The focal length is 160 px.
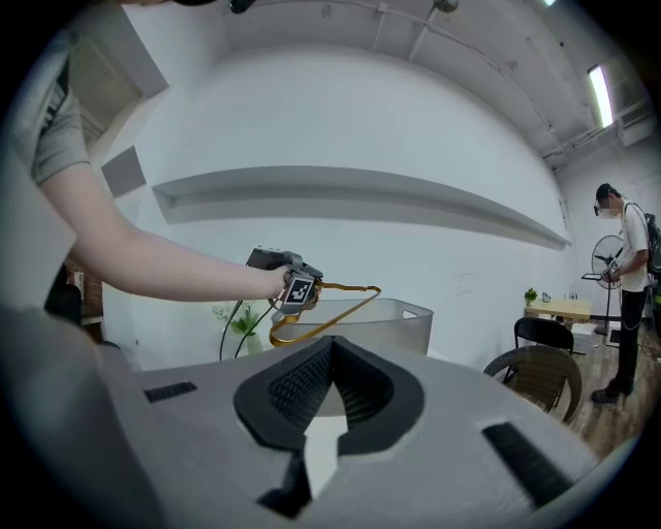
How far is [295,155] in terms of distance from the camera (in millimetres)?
527

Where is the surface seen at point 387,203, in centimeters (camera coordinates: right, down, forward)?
(28.2, -29.5, 73.1)

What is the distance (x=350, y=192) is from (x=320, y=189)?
5.69 inches

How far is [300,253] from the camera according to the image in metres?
0.67

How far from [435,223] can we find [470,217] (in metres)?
0.34

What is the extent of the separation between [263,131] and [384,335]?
84.0 cm

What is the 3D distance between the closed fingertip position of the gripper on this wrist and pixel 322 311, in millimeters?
413

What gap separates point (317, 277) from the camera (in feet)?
1.29

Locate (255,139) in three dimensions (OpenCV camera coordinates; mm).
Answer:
(-318, -510, 517)

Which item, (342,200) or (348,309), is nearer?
(348,309)

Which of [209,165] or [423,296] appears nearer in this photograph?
[209,165]

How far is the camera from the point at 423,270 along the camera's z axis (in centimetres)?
72.6

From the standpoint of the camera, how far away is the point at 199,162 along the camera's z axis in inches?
19.16

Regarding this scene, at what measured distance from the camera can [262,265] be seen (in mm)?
314

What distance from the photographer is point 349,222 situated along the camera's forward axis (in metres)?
0.70

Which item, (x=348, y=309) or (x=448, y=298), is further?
(x=448, y=298)

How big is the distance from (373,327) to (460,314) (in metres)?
0.84

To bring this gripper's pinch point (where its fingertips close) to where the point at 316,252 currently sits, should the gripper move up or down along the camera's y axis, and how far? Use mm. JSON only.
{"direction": "up", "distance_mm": 93}

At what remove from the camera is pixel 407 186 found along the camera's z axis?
65.6cm

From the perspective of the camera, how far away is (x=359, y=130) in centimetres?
56.5

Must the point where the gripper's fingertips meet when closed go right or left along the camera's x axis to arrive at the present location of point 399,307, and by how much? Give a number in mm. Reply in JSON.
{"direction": "right", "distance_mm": 231}

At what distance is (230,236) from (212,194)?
10.34 inches

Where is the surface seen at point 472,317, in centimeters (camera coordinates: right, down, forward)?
(87.7, 34.9, 74.5)

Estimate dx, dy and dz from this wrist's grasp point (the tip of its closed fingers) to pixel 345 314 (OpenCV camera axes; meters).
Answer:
(0.052, 0.120, 0.387)

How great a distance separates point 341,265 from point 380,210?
0.33m
